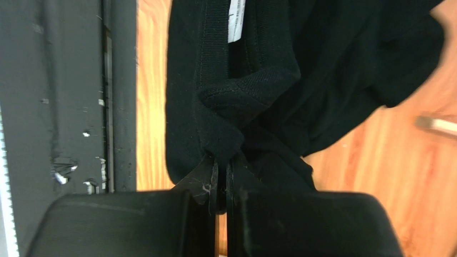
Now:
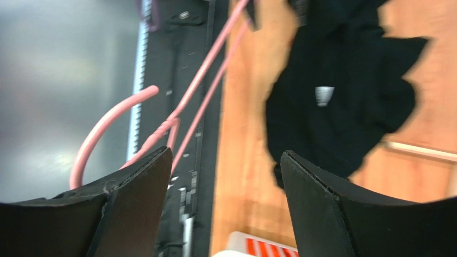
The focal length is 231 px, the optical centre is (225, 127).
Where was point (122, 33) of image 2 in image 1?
out of view
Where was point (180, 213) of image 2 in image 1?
hidden
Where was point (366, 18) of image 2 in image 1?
out of view
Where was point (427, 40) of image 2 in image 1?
out of view
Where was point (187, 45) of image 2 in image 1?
out of view
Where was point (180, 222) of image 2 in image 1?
hidden
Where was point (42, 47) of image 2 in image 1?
out of view
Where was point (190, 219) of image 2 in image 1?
hidden
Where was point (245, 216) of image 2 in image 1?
hidden
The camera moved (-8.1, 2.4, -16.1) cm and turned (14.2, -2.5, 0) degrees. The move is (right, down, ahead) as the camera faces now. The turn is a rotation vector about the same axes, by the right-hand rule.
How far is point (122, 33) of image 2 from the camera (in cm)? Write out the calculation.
In image 1: out of view, so can't triangulate
Estimated depth ≈ 44.1 cm
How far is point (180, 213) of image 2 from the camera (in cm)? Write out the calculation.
In image 1: hidden, so can't triangulate
Estimated depth ≈ 42.9 cm
